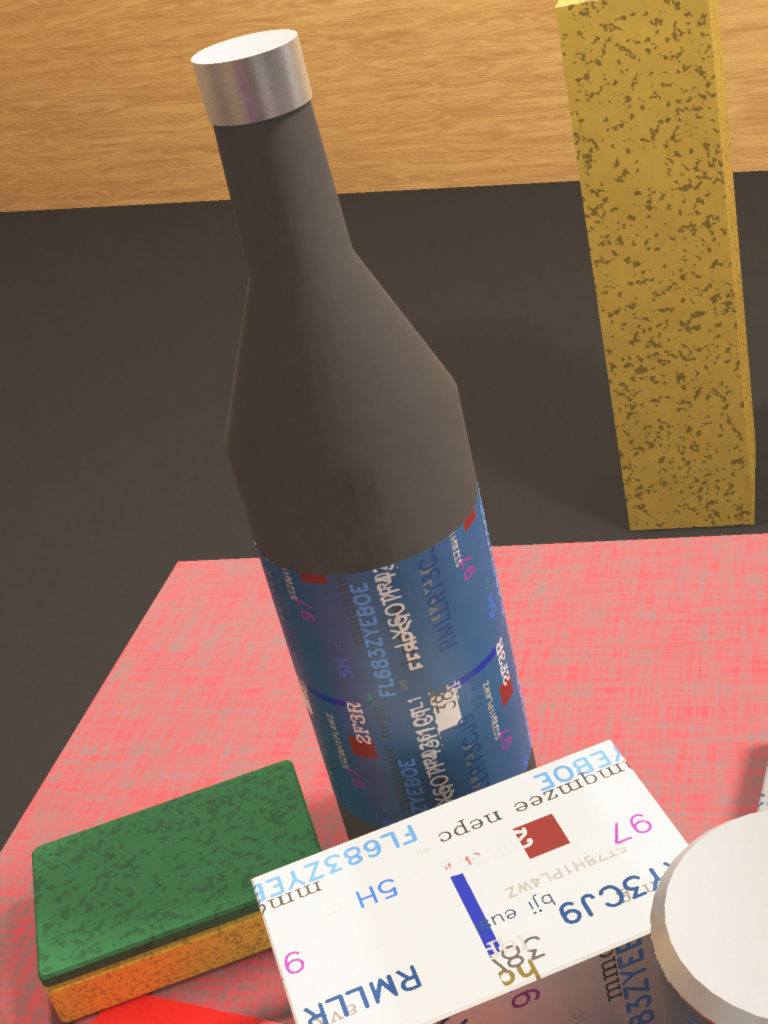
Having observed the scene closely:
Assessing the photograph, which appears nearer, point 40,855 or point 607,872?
point 607,872

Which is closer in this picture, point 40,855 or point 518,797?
point 518,797

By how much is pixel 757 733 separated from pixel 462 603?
0.167 metres

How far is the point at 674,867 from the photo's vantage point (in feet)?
1.123

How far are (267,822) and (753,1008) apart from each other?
0.245 metres

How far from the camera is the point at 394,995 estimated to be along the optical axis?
382mm

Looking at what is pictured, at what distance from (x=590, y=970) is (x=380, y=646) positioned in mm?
115

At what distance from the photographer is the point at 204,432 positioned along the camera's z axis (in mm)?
2806

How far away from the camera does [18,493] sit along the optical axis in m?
2.751

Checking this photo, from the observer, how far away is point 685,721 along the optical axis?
0.547 metres

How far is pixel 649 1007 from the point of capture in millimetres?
397

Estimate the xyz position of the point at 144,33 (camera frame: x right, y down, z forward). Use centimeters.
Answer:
(-70.2, -140.3, 396.3)

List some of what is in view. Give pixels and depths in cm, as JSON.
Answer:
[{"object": "sponge", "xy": [164, 889], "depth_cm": 49.3}]

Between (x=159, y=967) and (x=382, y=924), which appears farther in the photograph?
(x=159, y=967)

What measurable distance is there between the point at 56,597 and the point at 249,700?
1825mm

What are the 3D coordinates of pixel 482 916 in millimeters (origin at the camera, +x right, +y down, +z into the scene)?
(29, 120, 400)

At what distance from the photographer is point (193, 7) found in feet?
12.611

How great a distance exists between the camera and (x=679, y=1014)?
320 millimetres
